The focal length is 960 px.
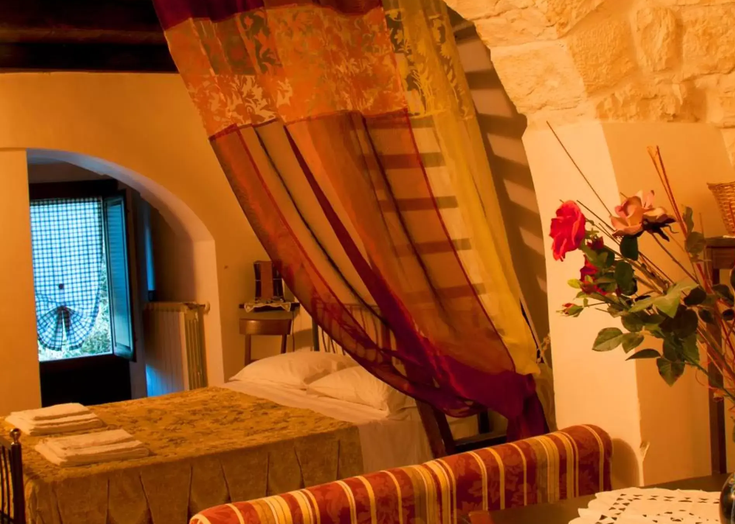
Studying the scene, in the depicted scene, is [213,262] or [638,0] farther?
[213,262]

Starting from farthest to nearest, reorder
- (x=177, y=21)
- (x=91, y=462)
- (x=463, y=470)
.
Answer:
(x=91, y=462), (x=177, y=21), (x=463, y=470)

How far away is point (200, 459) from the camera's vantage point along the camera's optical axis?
3735mm

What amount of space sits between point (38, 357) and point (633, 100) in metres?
4.46

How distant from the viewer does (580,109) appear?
7.65ft

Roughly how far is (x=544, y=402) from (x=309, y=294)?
35.8 inches

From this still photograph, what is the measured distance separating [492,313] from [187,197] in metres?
3.52

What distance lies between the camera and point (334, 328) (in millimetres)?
2607

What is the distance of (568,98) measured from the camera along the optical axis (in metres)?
2.34

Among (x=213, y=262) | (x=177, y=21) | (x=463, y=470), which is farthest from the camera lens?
(x=213, y=262)

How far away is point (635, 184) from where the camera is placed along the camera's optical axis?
231 centimetres

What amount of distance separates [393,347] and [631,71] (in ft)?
3.24

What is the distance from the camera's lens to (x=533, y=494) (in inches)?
86.1

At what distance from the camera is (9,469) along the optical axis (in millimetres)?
3750

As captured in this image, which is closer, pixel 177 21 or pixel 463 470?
pixel 463 470

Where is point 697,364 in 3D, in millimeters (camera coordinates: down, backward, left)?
(176, -1602, -562)

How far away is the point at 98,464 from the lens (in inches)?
145

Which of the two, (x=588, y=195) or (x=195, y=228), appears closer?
(x=588, y=195)

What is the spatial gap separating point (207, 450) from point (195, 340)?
2.72m

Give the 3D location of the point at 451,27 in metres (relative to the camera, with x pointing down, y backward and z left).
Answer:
(-0.73, -2.94, -0.26)

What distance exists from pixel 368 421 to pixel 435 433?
1225 mm

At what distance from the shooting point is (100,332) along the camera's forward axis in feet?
27.7

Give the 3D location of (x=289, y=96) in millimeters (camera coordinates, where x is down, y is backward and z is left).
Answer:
(-445, -2570, 207)
